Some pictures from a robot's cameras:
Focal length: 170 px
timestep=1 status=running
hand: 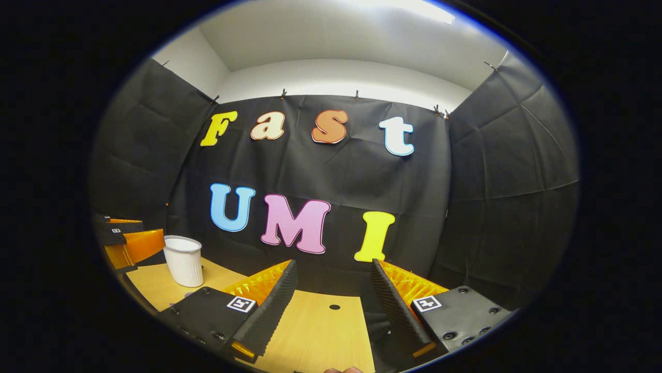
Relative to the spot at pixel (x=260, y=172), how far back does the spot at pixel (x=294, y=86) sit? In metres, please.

0.142 metres

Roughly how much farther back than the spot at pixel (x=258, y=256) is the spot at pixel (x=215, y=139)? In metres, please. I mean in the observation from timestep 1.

0.156 metres

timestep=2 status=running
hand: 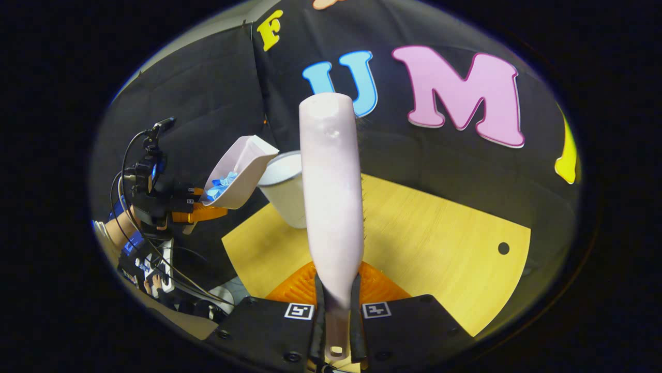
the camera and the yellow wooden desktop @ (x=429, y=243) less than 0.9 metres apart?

yes

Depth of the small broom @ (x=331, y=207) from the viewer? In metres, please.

0.094 metres

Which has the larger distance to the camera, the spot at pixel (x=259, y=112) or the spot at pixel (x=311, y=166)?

the spot at pixel (x=259, y=112)

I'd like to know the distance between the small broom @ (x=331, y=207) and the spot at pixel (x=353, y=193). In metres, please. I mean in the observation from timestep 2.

0.016 metres

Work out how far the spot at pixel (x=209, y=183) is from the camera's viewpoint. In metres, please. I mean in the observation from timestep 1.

0.930 metres

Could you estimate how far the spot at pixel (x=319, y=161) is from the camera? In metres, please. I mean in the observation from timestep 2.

0.095 metres

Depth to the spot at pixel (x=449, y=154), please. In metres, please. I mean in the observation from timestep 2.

0.453 metres

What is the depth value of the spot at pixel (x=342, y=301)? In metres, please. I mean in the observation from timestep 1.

0.717 metres

